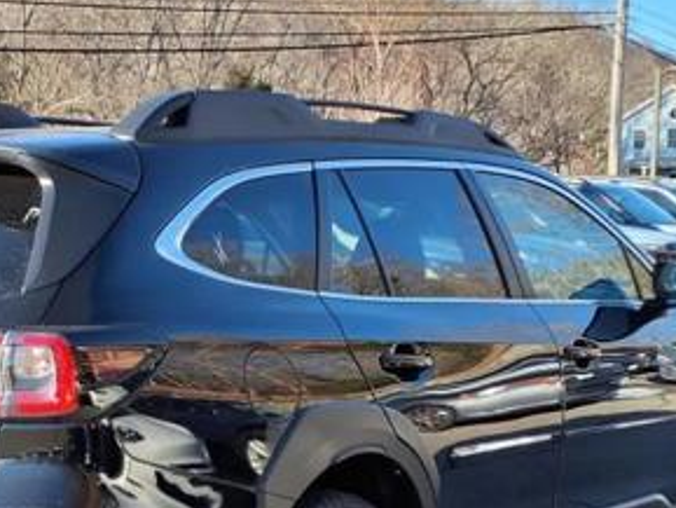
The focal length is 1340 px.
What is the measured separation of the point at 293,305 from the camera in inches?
143

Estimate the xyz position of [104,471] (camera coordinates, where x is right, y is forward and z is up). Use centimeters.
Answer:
(-53, 297, -49)

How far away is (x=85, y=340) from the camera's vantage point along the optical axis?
3.01 metres

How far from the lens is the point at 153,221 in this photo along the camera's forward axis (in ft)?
11.0

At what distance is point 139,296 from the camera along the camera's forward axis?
10.5ft

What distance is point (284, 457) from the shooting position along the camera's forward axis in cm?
336

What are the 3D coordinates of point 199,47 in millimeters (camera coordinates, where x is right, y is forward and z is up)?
(-5634, 55013, 8355)

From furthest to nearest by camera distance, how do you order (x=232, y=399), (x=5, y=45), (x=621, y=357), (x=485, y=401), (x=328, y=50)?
(x=328, y=50) → (x=5, y=45) → (x=621, y=357) → (x=485, y=401) → (x=232, y=399)

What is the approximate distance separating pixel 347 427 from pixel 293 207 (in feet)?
2.21

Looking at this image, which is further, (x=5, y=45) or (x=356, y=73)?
(x=356, y=73)

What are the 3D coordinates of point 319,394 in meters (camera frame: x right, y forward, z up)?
(-0.05, 3.56, -0.37)

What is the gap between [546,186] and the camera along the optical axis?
514 centimetres

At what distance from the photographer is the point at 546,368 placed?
4593 millimetres

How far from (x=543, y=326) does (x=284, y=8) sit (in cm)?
5512

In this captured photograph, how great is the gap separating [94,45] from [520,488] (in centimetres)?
4853

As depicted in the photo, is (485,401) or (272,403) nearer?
(272,403)

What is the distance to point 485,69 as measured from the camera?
6611 centimetres

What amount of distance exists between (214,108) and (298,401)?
0.89 metres

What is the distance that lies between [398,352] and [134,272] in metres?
1.00

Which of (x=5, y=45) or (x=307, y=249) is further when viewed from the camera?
(x=5, y=45)

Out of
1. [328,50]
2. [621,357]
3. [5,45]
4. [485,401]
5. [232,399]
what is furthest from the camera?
[328,50]

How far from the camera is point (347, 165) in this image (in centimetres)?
413

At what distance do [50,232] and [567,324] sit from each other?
2.25m
